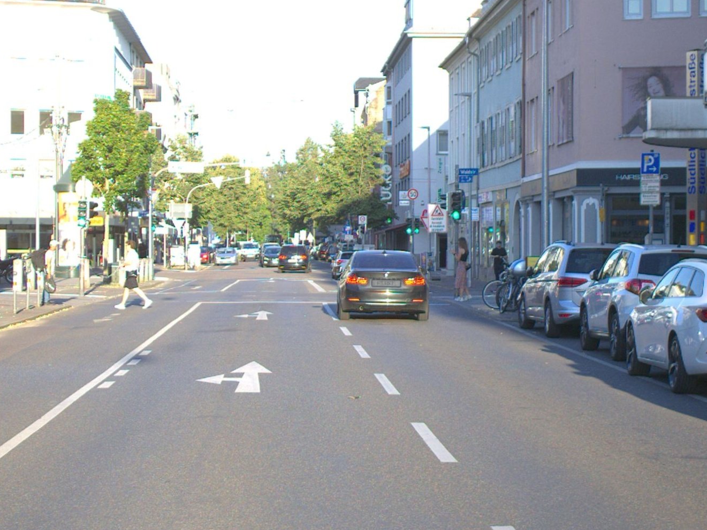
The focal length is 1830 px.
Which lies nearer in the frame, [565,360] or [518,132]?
[565,360]

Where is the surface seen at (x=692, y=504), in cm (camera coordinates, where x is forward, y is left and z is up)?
(1099, -202, -142)

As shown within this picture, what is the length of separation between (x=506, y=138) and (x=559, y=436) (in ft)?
215

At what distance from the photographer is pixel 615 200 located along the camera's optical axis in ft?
183

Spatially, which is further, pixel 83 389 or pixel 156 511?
pixel 83 389

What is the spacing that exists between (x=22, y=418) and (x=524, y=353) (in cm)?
1136

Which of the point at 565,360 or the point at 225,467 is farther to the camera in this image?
the point at 565,360

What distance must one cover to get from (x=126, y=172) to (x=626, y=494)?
205 ft

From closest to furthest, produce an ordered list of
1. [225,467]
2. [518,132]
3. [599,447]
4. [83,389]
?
[225,467], [599,447], [83,389], [518,132]

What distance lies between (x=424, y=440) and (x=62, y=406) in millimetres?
4476

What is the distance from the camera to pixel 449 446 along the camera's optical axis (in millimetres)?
13968

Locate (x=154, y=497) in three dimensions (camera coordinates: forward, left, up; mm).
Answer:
(10952, 1192, -1386)

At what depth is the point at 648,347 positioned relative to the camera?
2239cm

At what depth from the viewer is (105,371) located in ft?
73.9

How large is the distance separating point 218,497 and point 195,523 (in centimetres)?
107

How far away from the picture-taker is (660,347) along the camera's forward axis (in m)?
21.7

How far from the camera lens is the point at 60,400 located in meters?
18.3

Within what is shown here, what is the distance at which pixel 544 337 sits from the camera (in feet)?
102

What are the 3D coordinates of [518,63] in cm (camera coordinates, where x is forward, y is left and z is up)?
(7506, -674, 817)

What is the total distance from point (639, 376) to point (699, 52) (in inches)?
1361

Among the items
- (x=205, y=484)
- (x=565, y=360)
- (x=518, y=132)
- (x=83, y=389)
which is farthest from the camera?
(x=518, y=132)

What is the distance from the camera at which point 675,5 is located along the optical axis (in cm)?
5542

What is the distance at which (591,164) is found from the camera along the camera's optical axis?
5635cm
